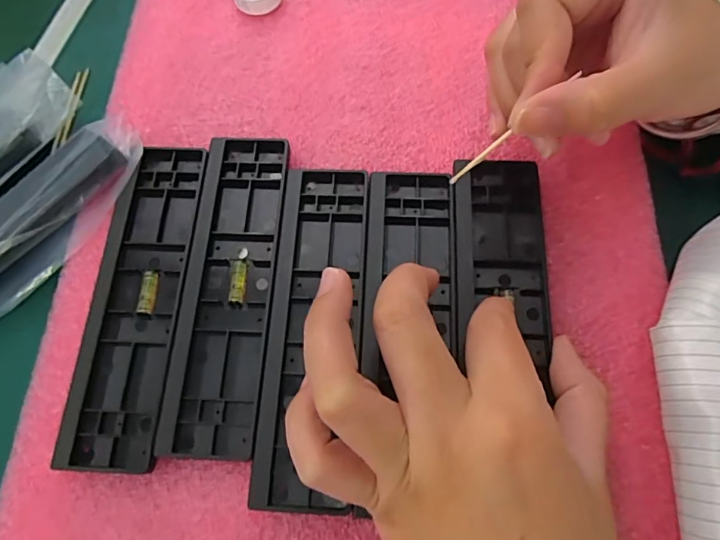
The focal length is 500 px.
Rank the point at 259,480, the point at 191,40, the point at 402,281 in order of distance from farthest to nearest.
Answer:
the point at 191,40, the point at 259,480, the point at 402,281

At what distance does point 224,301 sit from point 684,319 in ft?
0.647

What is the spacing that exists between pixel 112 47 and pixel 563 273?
0.316 m

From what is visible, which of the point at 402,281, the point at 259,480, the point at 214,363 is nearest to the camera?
the point at 402,281

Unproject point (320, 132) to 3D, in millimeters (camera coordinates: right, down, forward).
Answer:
(-22, -76, 277)

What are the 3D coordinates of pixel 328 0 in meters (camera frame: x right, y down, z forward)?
(-0.020, -0.168, 0.312)

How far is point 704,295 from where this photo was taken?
0.661ft

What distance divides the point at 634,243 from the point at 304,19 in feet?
0.751

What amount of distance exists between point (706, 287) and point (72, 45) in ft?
1.260

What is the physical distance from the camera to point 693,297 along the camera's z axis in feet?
0.665

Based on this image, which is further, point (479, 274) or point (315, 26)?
point (315, 26)

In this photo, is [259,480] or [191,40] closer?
[259,480]

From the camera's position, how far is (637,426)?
215mm

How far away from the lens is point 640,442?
0.212m

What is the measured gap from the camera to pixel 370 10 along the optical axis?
308 mm

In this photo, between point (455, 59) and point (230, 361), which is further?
point (455, 59)

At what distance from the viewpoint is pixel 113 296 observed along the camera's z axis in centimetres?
23.9

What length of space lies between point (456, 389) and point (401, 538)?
0.181 feet

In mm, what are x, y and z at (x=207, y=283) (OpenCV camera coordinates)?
(-73, 6, 240)

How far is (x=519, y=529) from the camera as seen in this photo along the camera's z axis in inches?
5.73

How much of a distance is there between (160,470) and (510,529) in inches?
5.83

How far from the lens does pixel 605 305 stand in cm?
23.6

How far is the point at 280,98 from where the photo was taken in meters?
0.286
